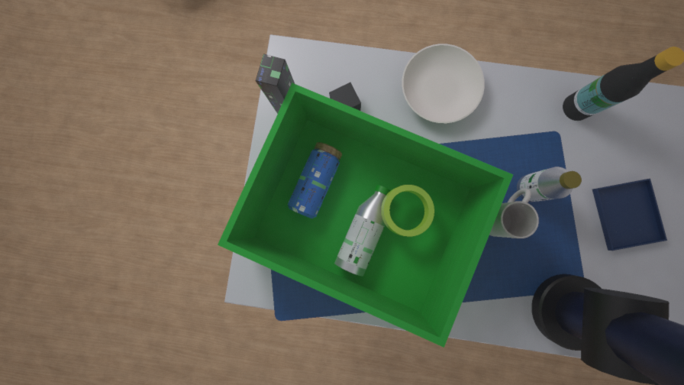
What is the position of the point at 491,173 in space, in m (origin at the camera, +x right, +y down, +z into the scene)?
(0.246, -0.032, 0.581)

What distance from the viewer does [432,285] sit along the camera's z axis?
71.6cm

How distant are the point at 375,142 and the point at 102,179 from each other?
137.8 cm

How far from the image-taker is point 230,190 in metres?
1.51

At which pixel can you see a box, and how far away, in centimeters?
(274, 79), 57.5 centimeters

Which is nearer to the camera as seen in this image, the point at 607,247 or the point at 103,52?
the point at 607,247

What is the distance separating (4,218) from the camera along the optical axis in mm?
1524

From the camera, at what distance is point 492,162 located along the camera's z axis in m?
0.75

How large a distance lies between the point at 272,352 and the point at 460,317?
974 millimetres

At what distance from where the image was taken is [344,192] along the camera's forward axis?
75.1 cm

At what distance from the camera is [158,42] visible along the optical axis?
1.58 meters

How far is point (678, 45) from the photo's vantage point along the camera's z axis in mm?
1514

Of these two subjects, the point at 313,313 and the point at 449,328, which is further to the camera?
the point at 313,313

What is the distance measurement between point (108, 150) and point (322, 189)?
1.30 m

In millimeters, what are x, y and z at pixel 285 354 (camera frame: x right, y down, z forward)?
(-232, 659, 1440)

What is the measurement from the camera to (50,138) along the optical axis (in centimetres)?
155.1

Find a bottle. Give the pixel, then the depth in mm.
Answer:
(619, 85), 609 mm

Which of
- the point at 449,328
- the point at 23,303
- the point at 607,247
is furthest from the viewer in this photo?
the point at 23,303

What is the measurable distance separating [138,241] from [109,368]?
52.7 centimetres
